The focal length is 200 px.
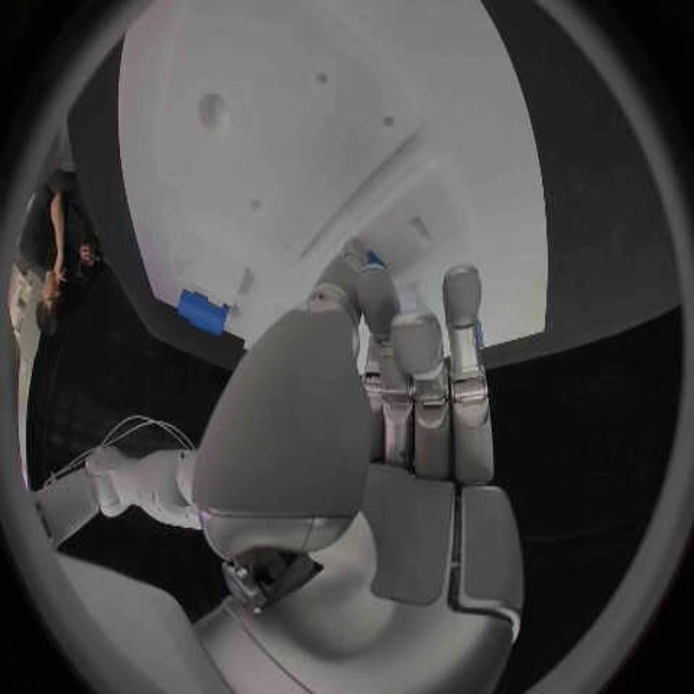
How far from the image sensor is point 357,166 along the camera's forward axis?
7.6 cm

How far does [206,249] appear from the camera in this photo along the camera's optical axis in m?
0.125

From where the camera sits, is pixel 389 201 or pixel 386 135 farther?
pixel 389 201

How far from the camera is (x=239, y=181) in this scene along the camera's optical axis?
3.26 inches

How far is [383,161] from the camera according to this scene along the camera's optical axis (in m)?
0.071

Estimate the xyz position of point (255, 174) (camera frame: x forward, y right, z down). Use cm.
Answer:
(8.0, -5.1, -7.4)

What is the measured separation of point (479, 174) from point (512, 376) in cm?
33.7

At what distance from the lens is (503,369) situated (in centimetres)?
29.9

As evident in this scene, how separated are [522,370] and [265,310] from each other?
0.419 meters

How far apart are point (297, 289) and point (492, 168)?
16.2cm

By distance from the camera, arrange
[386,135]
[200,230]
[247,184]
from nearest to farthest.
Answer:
1. [386,135]
2. [247,184]
3. [200,230]

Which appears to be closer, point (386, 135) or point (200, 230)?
point (386, 135)

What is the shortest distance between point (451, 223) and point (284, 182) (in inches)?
3.69

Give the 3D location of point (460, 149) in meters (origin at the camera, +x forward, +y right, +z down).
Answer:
(0.065, 0.052, -0.075)

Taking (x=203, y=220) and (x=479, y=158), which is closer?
(x=479, y=158)

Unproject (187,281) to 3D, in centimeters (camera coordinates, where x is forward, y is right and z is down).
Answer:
(14.9, -16.3, -5.3)

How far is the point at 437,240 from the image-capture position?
4.14 inches

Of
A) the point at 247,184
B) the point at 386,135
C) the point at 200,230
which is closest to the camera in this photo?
the point at 386,135

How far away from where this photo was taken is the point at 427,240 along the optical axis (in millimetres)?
107

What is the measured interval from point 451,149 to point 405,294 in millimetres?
95

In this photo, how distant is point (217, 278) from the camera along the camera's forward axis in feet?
0.464

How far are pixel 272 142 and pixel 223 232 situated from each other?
73 millimetres

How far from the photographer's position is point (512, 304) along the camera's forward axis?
0.149 m
